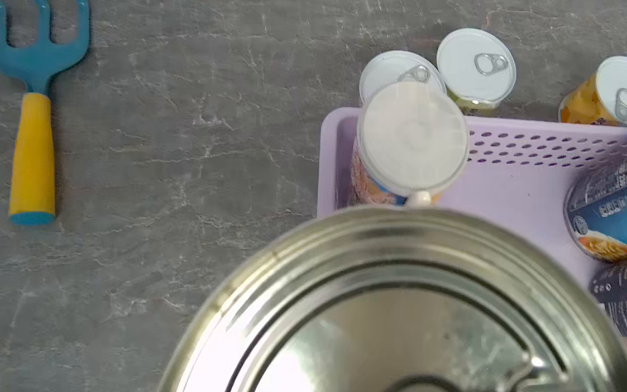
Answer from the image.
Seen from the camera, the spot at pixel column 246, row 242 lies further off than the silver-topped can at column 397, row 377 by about 27.1 cm.
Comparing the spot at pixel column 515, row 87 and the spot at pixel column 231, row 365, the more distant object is the spot at pixel column 515, row 87.
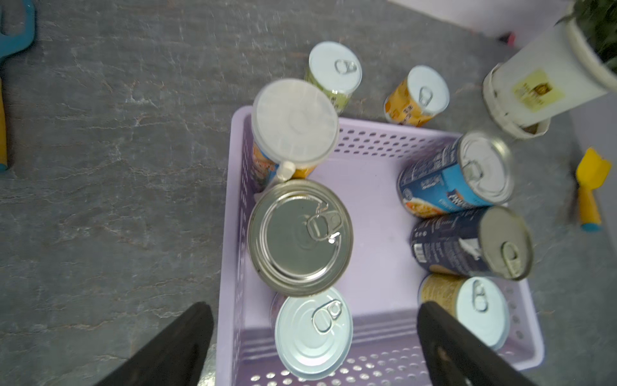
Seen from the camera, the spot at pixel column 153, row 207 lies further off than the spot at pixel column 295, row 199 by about 7.0 cm.
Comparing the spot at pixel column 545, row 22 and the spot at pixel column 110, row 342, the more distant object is the spot at pixel column 545, row 22.
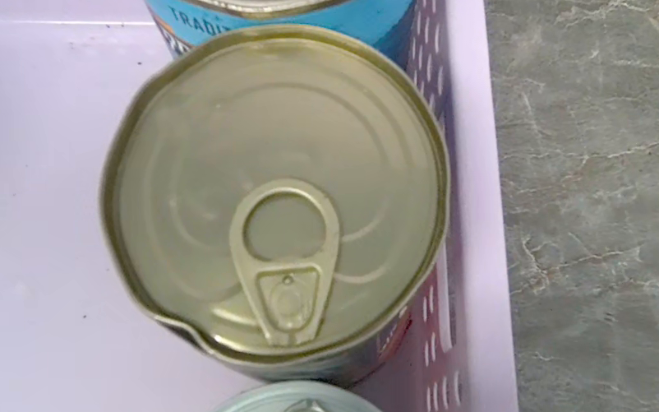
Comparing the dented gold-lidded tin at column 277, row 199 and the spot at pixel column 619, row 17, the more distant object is the spot at pixel column 619, row 17.
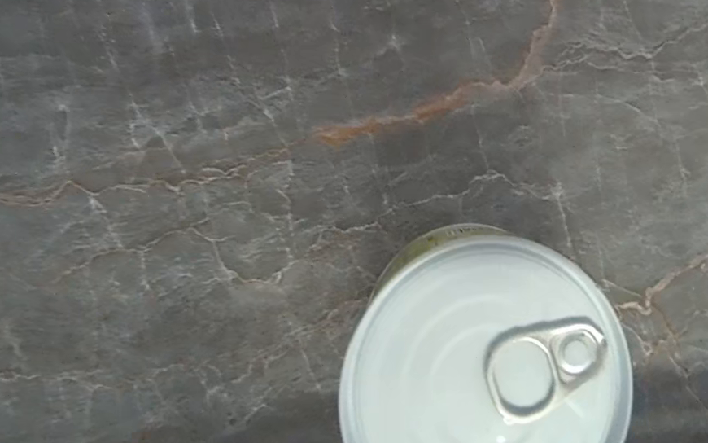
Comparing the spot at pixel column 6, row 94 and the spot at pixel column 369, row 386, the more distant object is the spot at pixel column 6, row 94.
